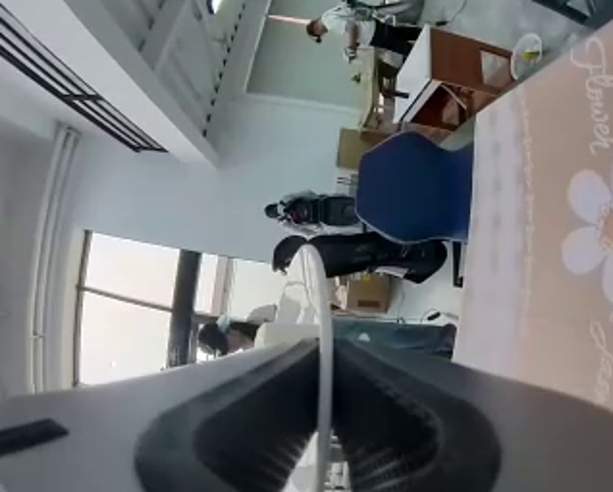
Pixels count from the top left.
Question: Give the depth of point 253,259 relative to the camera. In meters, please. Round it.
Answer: roughly 3.93 m

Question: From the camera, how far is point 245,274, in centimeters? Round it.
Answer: roughly 416 cm

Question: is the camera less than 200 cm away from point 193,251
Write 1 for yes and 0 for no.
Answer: 0

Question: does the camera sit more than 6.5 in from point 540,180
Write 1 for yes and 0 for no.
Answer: 1

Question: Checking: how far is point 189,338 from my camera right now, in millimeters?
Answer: roughly 4023 mm

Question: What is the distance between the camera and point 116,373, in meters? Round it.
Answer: roughly 4.00 m

